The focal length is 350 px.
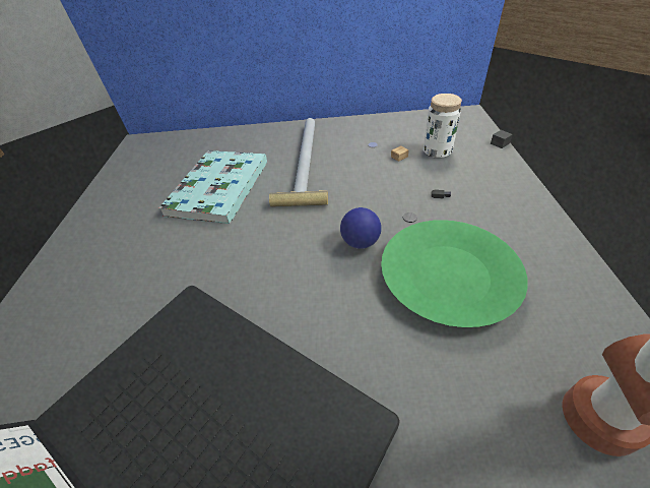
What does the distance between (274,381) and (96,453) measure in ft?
0.661

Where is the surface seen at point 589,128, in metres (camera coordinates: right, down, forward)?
(1.631, -0.711, 2.138)

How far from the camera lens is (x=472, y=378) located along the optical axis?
415mm

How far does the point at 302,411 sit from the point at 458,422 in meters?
0.174

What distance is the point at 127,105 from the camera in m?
0.909

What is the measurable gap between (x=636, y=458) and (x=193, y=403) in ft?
1.548

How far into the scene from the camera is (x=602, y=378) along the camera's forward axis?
37.0cm

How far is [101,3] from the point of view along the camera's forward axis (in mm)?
751

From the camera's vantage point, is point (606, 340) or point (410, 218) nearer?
point (606, 340)

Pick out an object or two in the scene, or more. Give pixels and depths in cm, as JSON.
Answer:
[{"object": "jar", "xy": [442, 125], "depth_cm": 68.8}, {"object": "ball", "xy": [361, 228], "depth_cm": 53.0}, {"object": "hammer", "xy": [302, 178], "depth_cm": 68.8}, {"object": "laptop", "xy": [201, 414], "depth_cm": 39.7}]

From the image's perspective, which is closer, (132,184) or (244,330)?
(244,330)

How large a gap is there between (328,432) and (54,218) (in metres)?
2.167

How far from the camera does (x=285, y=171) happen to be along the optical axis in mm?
755

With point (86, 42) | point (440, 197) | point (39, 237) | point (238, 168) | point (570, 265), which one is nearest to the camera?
point (570, 265)

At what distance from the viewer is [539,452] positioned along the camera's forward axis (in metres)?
0.358

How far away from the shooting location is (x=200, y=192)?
0.687 metres

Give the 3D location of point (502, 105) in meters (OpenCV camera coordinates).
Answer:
(1.245, -0.974, 2.436)

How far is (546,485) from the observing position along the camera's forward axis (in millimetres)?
338
